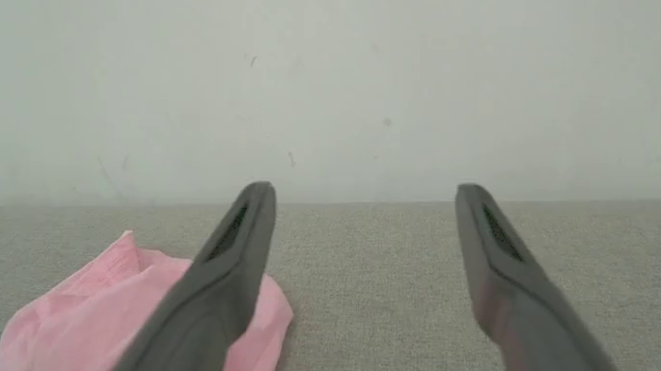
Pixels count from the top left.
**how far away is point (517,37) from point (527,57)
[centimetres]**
Best guess: 2.5cm.

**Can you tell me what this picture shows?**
Two dark grey gripper fingers reach over a grey textured surface with a crumpled pink cloth on the left and a pale, lightly marked wall behind.

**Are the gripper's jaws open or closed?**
The gripper's jaws are open, with a wide gap between them.

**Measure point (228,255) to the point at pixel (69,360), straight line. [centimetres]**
Around 23.6cm, point to point.

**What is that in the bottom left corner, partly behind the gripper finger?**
A piece of pink fabric

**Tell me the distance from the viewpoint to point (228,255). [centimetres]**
9.1cm, roughly.

